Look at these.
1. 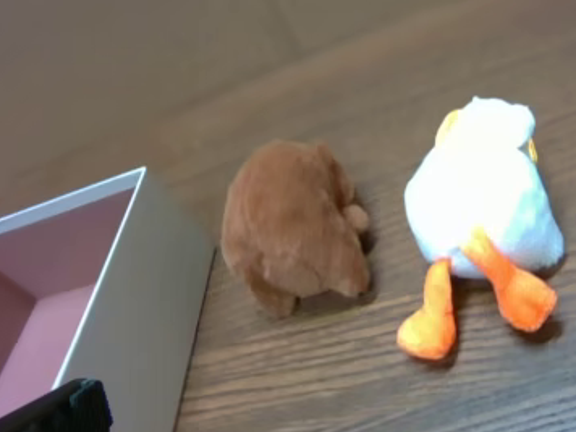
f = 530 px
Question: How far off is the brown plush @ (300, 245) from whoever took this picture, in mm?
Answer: The distance from the camera to the brown plush @ (300, 245) is 295 mm.

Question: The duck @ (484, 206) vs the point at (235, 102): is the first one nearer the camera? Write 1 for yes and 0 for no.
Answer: 1

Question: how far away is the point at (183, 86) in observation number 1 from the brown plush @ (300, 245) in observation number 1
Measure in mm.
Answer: The point at (183, 86) in observation number 1 lies at a distance from the brown plush @ (300, 245) in observation number 1 of about 412 mm.

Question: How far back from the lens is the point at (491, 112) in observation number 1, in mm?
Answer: The distance from the camera to the point at (491, 112) in observation number 1 comes out to 287 mm.

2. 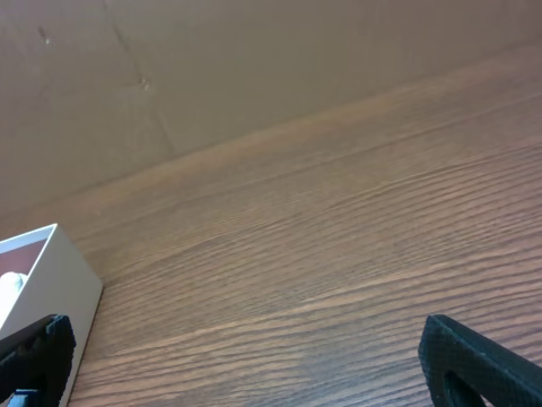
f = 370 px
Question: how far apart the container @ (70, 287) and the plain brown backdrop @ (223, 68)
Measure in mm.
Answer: The container @ (70, 287) and the plain brown backdrop @ (223, 68) sit about 380 mm from each other.

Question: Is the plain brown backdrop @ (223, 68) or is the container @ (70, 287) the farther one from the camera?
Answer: For the plain brown backdrop @ (223, 68) versus the container @ (70, 287), the deeper object is the plain brown backdrop.

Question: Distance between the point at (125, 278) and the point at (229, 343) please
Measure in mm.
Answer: The distance from the point at (125, 278) to the point at (229, 343) is 164 mm.

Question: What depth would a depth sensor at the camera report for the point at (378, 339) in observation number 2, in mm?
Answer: Along the camera's viewing axis, the point at (378, 339) in observation number 2 is 266 mm out.

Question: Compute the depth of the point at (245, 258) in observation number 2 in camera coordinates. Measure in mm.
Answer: Looking through the camera, the point at (245, 258) in observation number 2 is about 372 mm away.

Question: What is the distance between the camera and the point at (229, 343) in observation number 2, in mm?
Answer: The range from the camera to the point at (229, 343) in observation number 2 is 294 mm.

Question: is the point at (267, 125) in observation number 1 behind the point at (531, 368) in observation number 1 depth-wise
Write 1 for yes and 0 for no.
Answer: 1

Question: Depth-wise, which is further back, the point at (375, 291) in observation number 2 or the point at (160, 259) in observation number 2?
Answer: Looking at the point at (375, 291) in observation number 2 and the point at (160, 259) in observation number 2, the one further back is the point at (160, 259) in observation number 2.

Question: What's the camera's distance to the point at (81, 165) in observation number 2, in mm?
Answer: The camera sees the point at (81, 165) in observation number 2 at a depth of 603 mm.

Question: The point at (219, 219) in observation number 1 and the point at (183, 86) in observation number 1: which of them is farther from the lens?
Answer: Comparing the point at (219, 219) in observation number 1 with the point at (183, 86) in observation number 1, the object at greater depth is the point at (183, 86) in observation number 1.

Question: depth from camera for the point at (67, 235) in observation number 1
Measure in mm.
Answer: Seen from the camera, the point at (67, 235) in observation number 1 lies at a depth of 431 mm.

